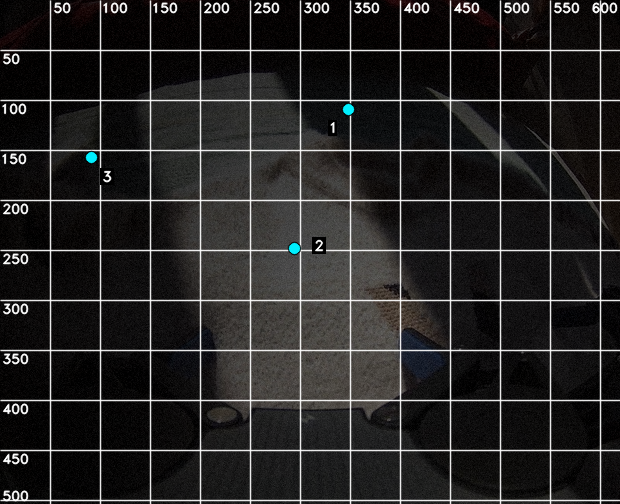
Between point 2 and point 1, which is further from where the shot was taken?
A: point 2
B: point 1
B

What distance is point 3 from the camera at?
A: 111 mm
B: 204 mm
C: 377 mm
B

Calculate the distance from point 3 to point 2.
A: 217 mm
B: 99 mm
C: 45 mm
A

